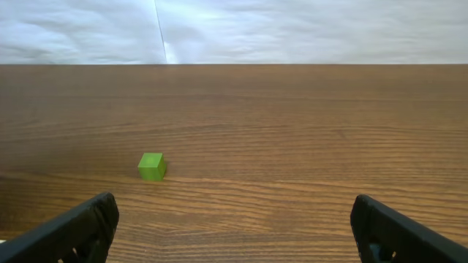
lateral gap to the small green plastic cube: 11 centimeters to the left.
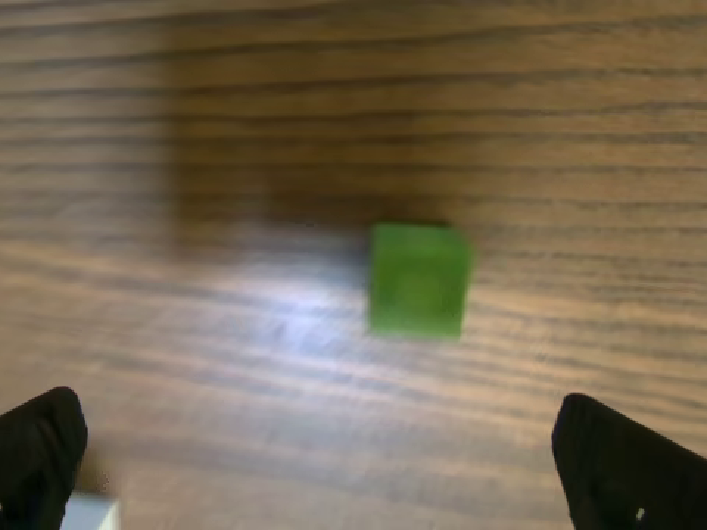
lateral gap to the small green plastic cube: 3 centimeters to the right.
